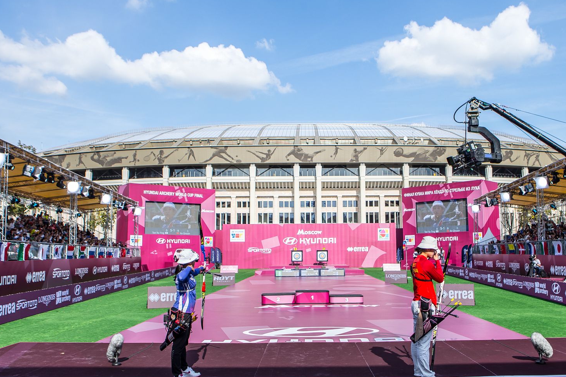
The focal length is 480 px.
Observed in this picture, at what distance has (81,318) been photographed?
17.7 metres

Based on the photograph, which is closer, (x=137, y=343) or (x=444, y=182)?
(x=137, y=343)

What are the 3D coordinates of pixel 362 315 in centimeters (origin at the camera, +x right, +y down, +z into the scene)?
(278, 441, 1709)

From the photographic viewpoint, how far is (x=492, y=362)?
972cm

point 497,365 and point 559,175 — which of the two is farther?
point 559,175

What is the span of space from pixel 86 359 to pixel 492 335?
9.93 metres

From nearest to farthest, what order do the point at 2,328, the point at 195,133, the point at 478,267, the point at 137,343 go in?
the point at 137,343 < the point at 2,328 < the point at 478,267 < the point at 195,133

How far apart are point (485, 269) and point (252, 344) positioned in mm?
27439

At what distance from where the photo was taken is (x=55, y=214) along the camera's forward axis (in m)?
66.0

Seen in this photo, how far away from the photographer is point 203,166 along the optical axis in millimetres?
64041

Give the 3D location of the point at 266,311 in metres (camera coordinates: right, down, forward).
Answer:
(-0.58, 4.60, 18.50)

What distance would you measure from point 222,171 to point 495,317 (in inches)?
2000

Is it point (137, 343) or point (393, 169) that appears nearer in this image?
point (137, 343)

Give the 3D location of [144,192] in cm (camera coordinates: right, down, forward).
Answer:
(-1237, 30, 4405)

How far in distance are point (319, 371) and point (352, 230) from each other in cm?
4206

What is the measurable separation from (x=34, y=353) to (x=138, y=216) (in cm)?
3305

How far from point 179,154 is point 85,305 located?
42.5m

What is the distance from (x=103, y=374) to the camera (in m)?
9.42

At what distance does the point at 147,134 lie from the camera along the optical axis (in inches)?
3021

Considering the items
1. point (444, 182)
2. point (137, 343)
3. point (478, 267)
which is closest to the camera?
point (137, 343)

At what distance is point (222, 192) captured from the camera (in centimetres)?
6393

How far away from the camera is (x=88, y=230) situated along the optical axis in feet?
162

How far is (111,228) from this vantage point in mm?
38226
